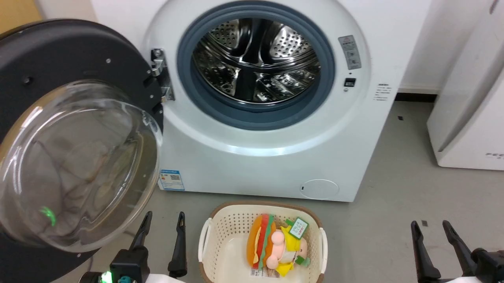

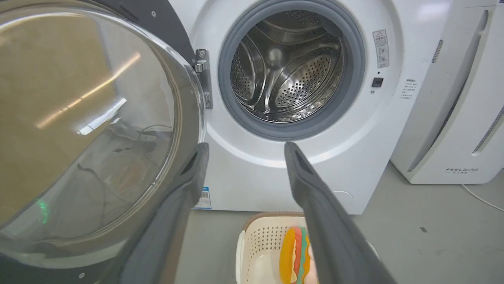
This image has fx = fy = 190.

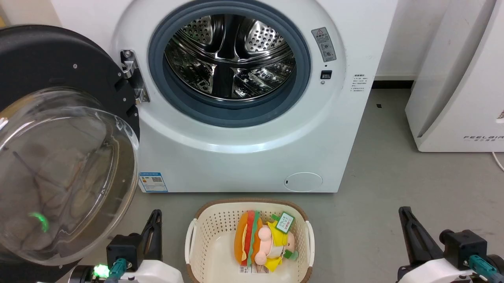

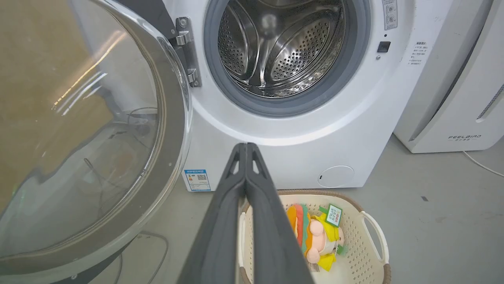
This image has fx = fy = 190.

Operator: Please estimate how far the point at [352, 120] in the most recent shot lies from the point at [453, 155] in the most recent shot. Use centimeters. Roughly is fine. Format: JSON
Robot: {"answer_cm": 70}
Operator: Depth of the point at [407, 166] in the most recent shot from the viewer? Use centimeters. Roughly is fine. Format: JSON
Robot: {"answer_cm": 76}
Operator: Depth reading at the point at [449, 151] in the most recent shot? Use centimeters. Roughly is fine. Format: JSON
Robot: {"answer_cm": 78}
